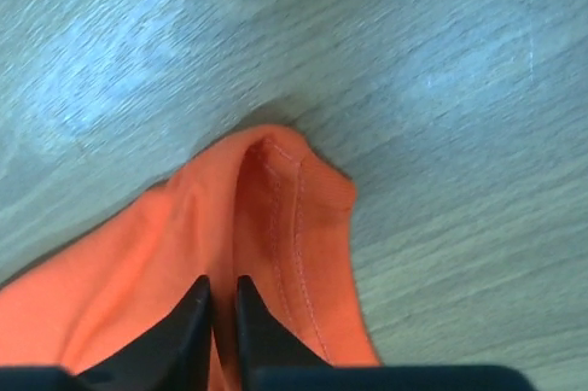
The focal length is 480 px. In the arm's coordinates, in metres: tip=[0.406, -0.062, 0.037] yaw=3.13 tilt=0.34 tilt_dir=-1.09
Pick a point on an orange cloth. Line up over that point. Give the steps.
Orange cloth: pixel (256, 208)
Spot straight below the gripper: (230, 261)
Error right in the image ≈ 0.008 m
Error up in the image ≈ 0.017 m
Image right, in the arm's axes = (cos(yaw), sin(yaw)) = (cos(3.13), sin(3.13)) = (-1.000, 0.012)
Image up, in the arm's axes = (-sin(yaw), cos(yaw)) = (-0.012, -1.000)
Move = error right × image right + error up × image up = 0.008 × (-1.000, 0.012) + 0.017 × (-0.012, -1.000) = (-0.008, -0.017) m
New position = tip + move = (0.406, -0.062) + (-0.008, -0.017) = (0.398, -0.079) m
Length of the move = √((-0.008)² + (-0.017)²) = 0.019 m
Lined up to begin with (within 0.02 m)? 0.019 < 0.02, so yes
